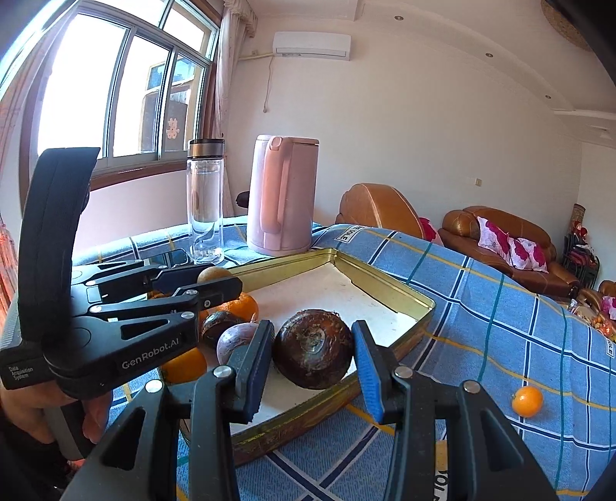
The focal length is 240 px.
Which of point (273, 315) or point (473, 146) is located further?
point (473, 146)

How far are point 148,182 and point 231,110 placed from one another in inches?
59.08

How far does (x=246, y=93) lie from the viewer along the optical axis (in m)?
2.007

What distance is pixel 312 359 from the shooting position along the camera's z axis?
0.103m

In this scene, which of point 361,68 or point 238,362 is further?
point 361,68

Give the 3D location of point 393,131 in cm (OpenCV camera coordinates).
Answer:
(87.3, -140.5, 210.2)

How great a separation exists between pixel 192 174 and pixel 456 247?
2.287m

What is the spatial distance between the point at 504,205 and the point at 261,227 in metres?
3.235

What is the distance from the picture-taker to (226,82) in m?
1.620

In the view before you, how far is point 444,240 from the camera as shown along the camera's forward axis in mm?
2142

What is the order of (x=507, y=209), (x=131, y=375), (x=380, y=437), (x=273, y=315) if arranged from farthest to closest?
1. (x=507, y=209)
2. (x=273, y=315)
3. (x=380, y=437)
4. (x=131, y=375)

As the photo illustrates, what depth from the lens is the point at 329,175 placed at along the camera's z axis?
2.380 m

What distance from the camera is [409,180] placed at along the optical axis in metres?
2.305

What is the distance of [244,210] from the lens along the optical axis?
2418 millimetres

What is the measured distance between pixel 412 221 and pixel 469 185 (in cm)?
177.4

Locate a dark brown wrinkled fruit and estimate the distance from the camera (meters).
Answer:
[313,349], 0.105 meters

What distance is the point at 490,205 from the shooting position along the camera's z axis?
88.96 inches

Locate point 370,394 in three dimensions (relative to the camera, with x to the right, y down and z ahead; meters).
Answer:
(0.022, 0.048, 0.076)
